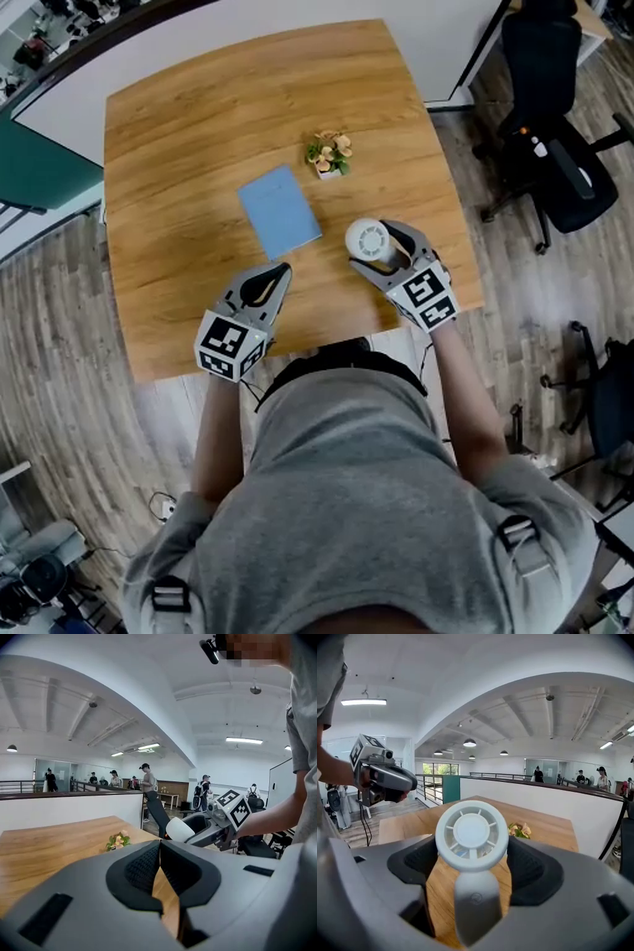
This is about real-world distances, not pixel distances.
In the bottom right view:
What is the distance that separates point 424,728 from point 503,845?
336.8 centimetres

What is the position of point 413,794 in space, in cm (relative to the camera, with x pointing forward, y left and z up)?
(336.6, 250.0, -9.4)

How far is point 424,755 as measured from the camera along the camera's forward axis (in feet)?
15.906

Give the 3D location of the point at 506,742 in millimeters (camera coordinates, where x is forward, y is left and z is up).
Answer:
(5687, -2106, 3350)

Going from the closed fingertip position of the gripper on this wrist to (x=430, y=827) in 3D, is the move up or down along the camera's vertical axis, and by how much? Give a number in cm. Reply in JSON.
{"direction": "down", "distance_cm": 15.2}

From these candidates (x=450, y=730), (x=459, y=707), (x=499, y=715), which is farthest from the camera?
(x=450, y=730)

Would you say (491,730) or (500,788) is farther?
(491,730)

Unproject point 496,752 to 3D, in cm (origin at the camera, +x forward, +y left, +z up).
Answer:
(605.4, -142.7, 278.7)

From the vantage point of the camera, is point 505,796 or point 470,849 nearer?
point 470,849

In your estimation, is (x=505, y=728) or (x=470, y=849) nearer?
(x=470, y=849)

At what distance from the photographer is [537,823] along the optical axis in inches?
22.04

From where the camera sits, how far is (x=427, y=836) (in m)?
0.074

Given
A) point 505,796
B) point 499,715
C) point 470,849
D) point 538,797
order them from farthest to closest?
point 499,715
point 505,796
point 538,797
point 470,849

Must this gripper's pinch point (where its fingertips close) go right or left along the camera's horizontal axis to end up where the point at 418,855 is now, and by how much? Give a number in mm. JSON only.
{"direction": "left", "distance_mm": 32}

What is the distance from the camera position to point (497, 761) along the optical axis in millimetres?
6146

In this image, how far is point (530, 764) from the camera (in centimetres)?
546.4

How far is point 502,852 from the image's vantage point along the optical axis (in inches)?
2.56

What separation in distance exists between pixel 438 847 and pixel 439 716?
8.224ft

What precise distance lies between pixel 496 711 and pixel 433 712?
246.9cm

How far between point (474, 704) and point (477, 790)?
1354 mm

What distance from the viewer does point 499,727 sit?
4214mm

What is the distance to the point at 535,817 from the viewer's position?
64.3cm

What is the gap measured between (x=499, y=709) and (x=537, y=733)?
9.523ft

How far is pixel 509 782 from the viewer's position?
889mm

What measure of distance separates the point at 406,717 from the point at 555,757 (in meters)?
7.353

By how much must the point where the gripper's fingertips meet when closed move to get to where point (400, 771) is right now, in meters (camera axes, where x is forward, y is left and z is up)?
(0.076, 0.170, 0.100)

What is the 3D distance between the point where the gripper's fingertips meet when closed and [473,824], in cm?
3.8
